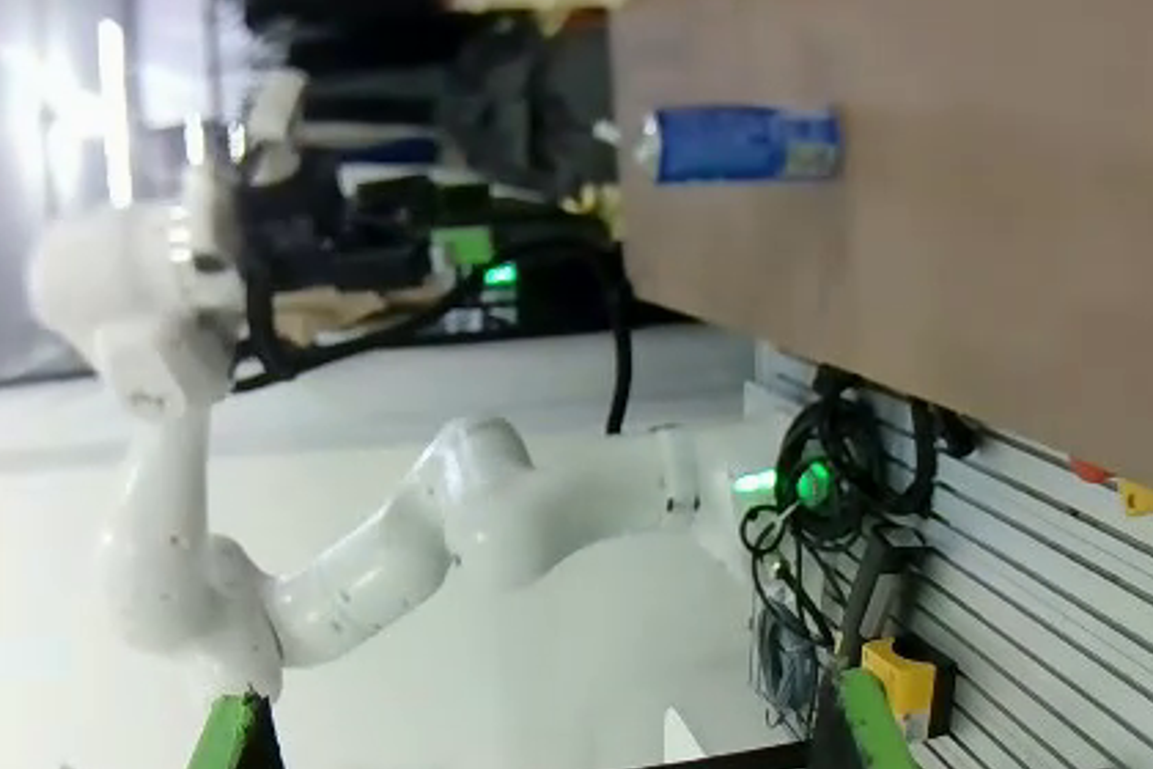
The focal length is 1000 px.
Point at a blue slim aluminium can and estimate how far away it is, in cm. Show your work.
Position in the image: (726, 141)
Edges: (739, 105), (739, 182)
Apparent size = 182 - 105 = 77 px
Real size ~ 5.0 cm
Depth = focal length * real size / apparent size = 1000 * 5.0 / 77 = 64.9 cm
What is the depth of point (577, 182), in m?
1.598
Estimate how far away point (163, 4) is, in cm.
279.7
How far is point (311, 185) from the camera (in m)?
0.670
